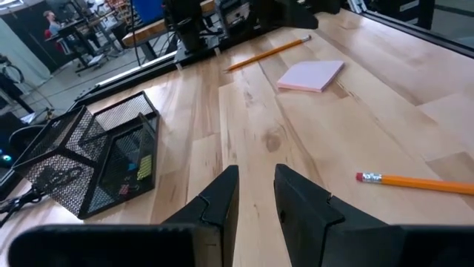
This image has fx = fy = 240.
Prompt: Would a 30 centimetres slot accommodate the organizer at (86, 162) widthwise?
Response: yes

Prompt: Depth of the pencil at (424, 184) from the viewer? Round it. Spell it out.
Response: nineteen centimetres

